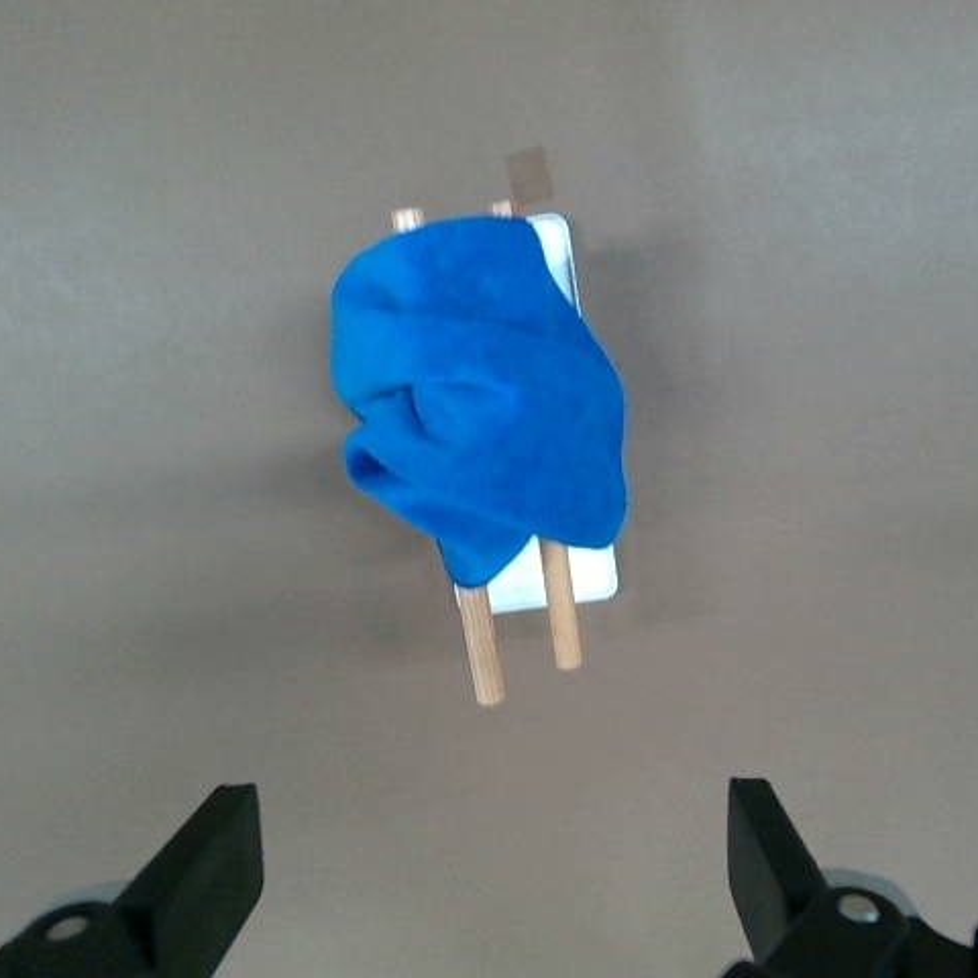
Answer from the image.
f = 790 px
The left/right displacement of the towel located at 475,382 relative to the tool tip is 0.021 metres to the left.
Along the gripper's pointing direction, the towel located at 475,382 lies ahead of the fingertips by 0.186 metres.
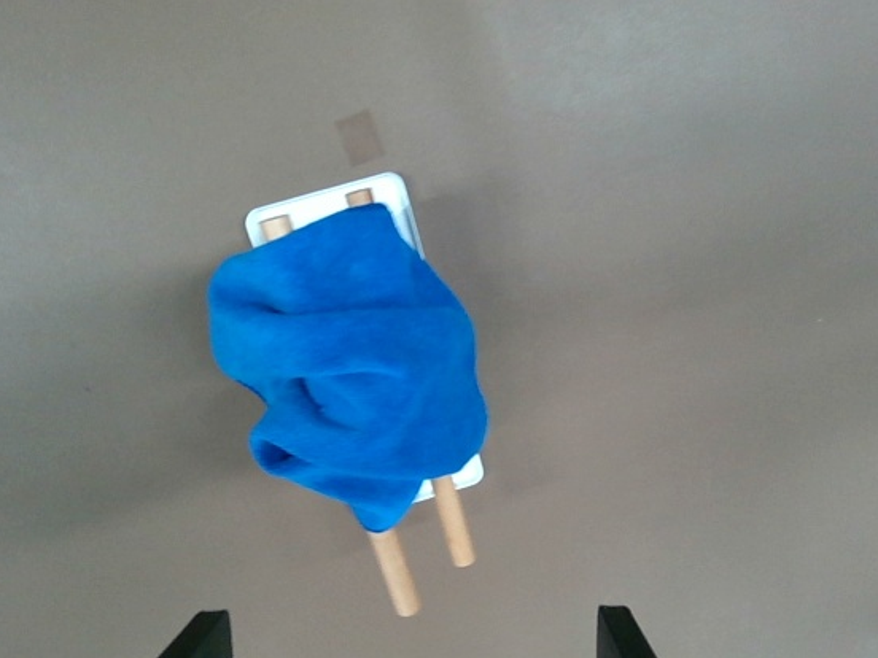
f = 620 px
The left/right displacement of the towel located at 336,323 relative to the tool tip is 0.046 metres to the left.
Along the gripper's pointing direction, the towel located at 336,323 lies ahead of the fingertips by 0.133 metres.
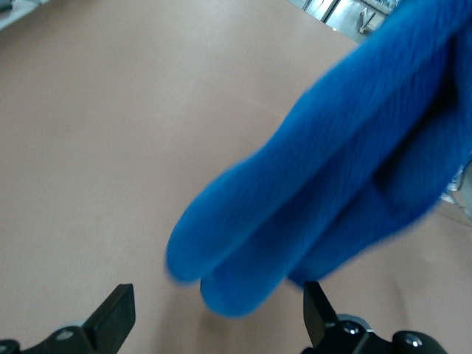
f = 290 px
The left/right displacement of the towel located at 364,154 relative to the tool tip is 0.076 metres to the right.
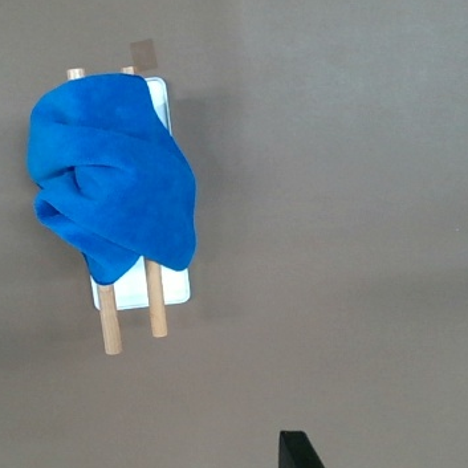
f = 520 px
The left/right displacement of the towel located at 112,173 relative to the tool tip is 0.029 metres to the left.
